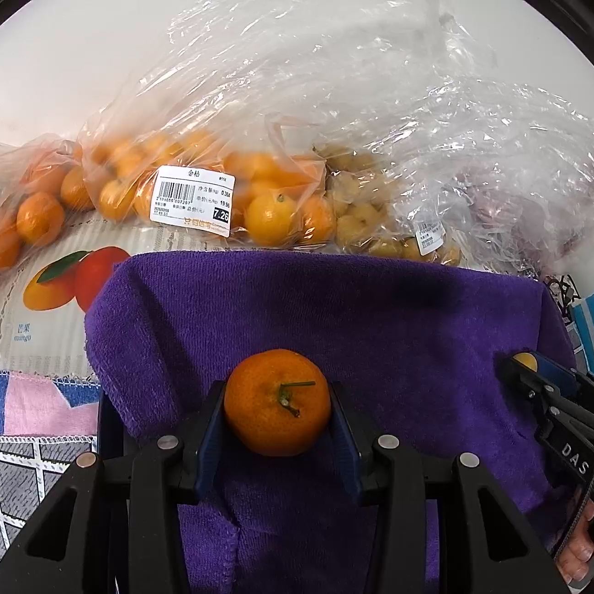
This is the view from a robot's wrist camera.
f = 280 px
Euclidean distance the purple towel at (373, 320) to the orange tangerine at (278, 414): 8.5 cm.
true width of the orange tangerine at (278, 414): 3.8 cm.
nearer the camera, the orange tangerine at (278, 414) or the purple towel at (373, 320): The orange tangerine.
